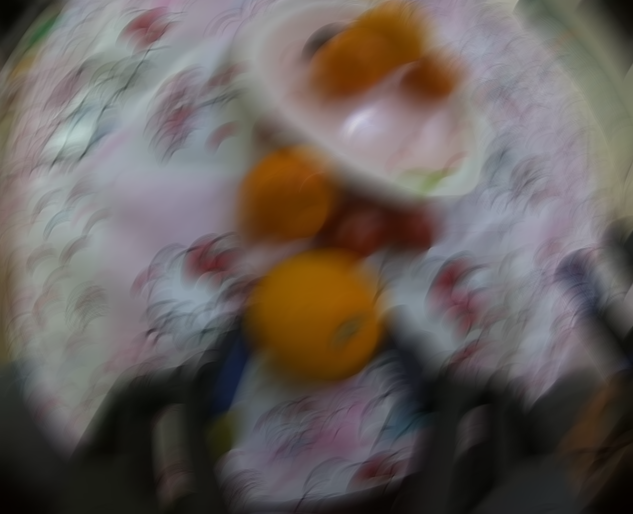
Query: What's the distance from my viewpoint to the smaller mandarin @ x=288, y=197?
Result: The smaller mandarin @ x=288, y=197 has a depth from the camera of 0.099 metres.
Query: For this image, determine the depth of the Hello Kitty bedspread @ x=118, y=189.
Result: From the viewpoint of this photo, the Hello Kitty bedspread @ x=118, y=189 is 0.092 metres away.
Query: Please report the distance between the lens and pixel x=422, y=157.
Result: The z-distance from the camera to pixel x=422, y=157 is 0.153 metres.
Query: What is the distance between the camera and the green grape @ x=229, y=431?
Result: Relative to the camera, the green grape @ x=229, y=431 sits at a depth of 0.093 metres.
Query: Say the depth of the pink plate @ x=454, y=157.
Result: The estimated depth of the pink plate @ x=454, y=157 from the camera is 0.153 metres.
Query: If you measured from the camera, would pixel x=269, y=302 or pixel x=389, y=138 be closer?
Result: Of the two, pixel x=269, y=302 and pixel x=389, y=138, the one nearest the camera is pixel x=269, y=302.
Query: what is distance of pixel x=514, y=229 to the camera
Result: The camera is separated from pixel x=514, y=229 by 0.160 metres.
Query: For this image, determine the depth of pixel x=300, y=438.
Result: The depth of pixel x=300, y=438 is 0.113 metres.
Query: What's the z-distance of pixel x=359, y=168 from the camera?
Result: The camera is separated from pixel x=359, y=168 by 0.112 metres.
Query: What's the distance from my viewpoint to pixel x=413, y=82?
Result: From the lens, pixel x=413, y=82 is about 0.153 metres away.
